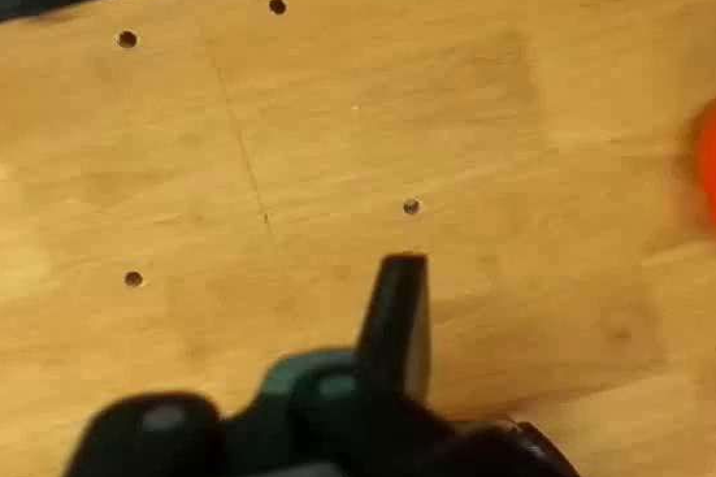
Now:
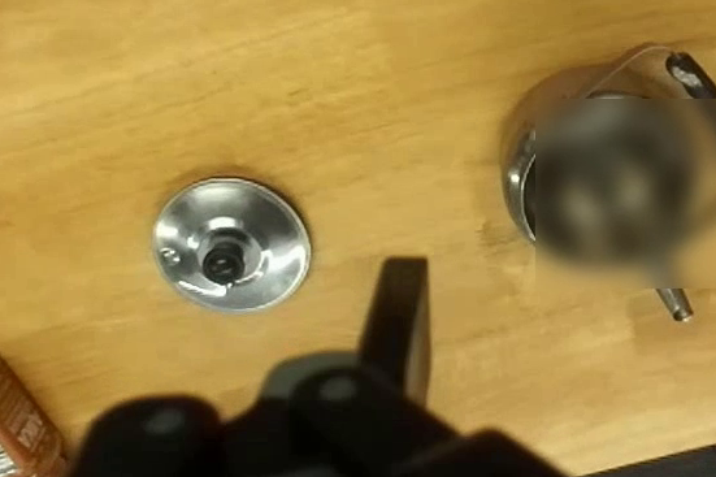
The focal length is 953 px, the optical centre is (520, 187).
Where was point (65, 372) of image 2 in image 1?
out of view
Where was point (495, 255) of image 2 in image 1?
out of view
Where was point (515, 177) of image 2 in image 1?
out of view
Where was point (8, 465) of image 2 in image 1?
out of view
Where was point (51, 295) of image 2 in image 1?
out of view
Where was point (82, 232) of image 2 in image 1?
out of view
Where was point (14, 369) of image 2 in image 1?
out of view
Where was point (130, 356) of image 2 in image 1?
out of view
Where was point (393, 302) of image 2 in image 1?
on the gripper
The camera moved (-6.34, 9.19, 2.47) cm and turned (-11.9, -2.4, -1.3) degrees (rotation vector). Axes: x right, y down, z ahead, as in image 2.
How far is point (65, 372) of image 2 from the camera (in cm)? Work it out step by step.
Same point in image 1: out of view, so can't triangulate
Depth by eye ≈ 63.5 cm
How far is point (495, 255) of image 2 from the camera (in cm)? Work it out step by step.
Same point in image 1: out of view, so can't triangulate
Depth by eye ≈ 61.9 cm
